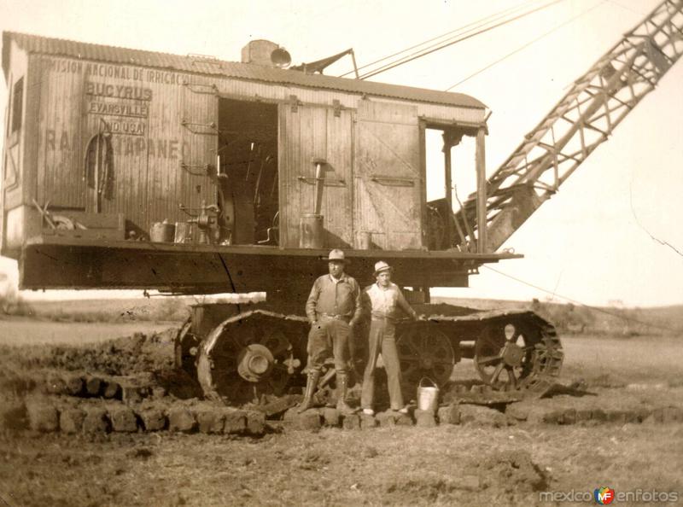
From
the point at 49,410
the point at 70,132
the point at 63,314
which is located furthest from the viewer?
the point at 63,314

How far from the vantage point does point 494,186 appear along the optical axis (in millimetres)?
12469

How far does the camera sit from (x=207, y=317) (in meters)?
10.2

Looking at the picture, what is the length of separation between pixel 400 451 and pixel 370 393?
207 centimetres

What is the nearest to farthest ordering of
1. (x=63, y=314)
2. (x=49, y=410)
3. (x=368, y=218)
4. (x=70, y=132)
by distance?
(x=49, y=410) → (x=70, y=132) → (x=368, y=218) → (x=63, y=314)

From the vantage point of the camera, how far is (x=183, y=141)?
9031 mm

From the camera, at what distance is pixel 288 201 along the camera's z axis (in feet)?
31.2

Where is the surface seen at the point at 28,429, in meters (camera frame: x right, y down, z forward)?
(-3.13, 1.76, 6.51)

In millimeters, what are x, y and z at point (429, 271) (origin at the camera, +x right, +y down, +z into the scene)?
(1465, 304, 10797)

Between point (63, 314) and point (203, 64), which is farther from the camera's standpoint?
point (63, 314)

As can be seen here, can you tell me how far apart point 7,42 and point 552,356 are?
369 inches

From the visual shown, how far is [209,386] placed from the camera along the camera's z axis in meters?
8.79

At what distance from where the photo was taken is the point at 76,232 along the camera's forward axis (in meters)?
8.00

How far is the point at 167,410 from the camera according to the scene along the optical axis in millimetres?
7316

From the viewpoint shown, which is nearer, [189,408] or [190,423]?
[190,423]

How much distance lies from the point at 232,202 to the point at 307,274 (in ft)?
5.13

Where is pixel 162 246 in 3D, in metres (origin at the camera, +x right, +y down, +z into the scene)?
(-2.29, -0.09, 8.34)

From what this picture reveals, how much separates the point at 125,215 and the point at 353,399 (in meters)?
4.07

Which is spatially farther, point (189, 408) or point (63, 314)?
point (63, 314)

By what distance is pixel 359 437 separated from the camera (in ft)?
24.5

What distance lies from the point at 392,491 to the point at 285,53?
7793 mm

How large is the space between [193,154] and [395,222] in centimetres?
325

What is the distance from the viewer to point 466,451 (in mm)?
6781
